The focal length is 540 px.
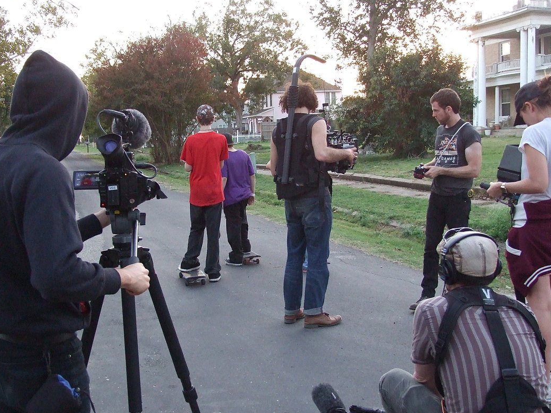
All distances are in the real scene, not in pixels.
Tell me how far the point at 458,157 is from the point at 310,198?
139 centimetres

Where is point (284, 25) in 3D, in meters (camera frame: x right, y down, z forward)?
(0.84, -17.10, 51.12)

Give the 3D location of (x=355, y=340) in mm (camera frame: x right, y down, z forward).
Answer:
(650, 1096, 4417)

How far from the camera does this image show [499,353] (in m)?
2.15

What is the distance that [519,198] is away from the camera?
372 centimetres

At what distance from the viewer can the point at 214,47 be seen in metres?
51.0

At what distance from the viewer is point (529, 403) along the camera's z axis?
2092 mm

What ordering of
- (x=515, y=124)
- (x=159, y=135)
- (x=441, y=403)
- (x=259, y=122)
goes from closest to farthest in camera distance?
(x=441, y=403) < (x=515, y=124) < (x=159, y=135) < (x=259, y=122)

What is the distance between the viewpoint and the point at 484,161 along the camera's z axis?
52.1 feet

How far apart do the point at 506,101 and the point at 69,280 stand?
130 feet

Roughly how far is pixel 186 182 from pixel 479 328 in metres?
16.6

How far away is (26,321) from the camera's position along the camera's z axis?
1.92 meters

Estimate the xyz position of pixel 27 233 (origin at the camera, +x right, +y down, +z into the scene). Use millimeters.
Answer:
(-832, 89, 1805)

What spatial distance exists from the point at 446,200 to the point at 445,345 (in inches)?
109

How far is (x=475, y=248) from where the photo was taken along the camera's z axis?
2.40 meters

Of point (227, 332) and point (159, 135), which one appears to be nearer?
point (227, 332)

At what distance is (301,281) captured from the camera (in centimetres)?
471

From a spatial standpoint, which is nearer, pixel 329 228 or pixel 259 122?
pixel 329 228

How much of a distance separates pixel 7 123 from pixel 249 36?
2764 cm

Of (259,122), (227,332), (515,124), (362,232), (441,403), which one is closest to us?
(441,403)

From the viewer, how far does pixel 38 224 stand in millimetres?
1798

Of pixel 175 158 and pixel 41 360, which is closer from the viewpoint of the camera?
pixel 41 360

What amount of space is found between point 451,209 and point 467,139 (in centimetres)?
63
